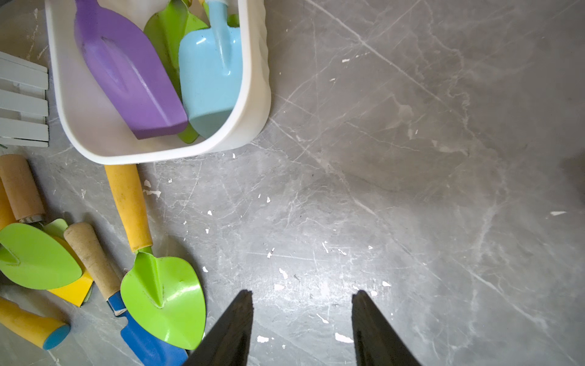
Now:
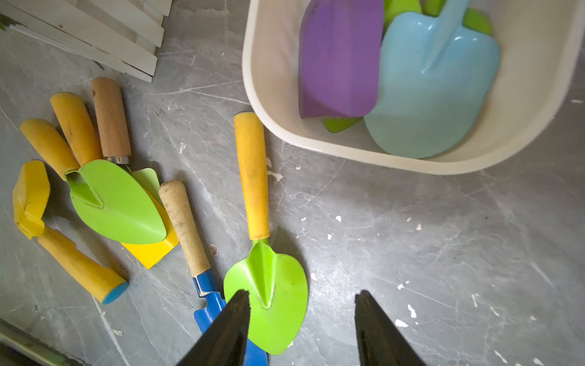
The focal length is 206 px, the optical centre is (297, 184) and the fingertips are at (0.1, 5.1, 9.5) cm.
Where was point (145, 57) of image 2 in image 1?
[36, 128]
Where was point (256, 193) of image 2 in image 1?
[128, 212]
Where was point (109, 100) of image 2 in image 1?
[14, 172]
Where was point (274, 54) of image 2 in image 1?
[102, 99]
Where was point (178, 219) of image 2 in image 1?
[83, 254]
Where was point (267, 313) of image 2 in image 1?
[163, 311]
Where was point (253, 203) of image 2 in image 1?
[126, 221]
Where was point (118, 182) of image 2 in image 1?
[29, 238]
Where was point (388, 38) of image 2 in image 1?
[183, 59]
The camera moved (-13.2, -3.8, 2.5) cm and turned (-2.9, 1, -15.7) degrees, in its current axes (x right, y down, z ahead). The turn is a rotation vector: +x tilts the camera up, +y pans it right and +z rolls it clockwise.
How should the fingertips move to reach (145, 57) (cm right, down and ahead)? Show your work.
Match in image 1: (36, 128)
Lens distortion: small
Corrected for the turn = (36, 128) rotated by (2.9, -1, 15.7) degrees = (48, 43)
Disparity in x = 48 - 145 = -97 px
Pixels from centre = 48 - 297 = -249 px
Depth = (focal length * move right - pixels from centre * move ahead) / disparity = (206 * (-13.2) - (-249) * 2.5) / (-97) = (-2719.2 - (-622.5)) / (-97) = -2096.7 / (-97) = 21.6 cm
Right of the camera ≈ -16.0 cm
Down from the camera ≈ -12.4 cm
Offset = (right, down, depth) - fingertips = (-16.0, -12.4, 21.6) - (0.1, 5.1, 9.5) = (-16.1, -17.5, 12.1) cm
Between the fingers? no
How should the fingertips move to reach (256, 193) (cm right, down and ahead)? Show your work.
Match in image 1: (128, 212)
Lens distortion: small
Corrected for the turn = (128, 212) rotated by (2.9, -1, 15.7) degrees = (122, 154)
Disparity in x = 122 - 256 = -134 px
Pixels from centre = 122 - 297 = -175 px
Depth = (focal length * move right - pixels from centre * move ahead) / disparity = (206 * (-13.2) - (-175) * 2.5) / (-134) = (-2719.2 - (-437.5)) / (-134) = -2281.7 / (-134) = 17.0 cm
Right of the camera = (x - centre x) * depth / focal length = (256 - 297) * 17.0 / 206 = -3.4 cm
Down from the camera = (y - centre y) * depth / focal length = (193 - 184) * 17.0 / 206 = 0.7 cm
Offset = (right, down, depth) - fingertips = (-3.4, 0.7, 17.0) - (0.1, 5.1, 9.5) = (-3.5, -4.4, 7.5) cm
Between the fingers? no
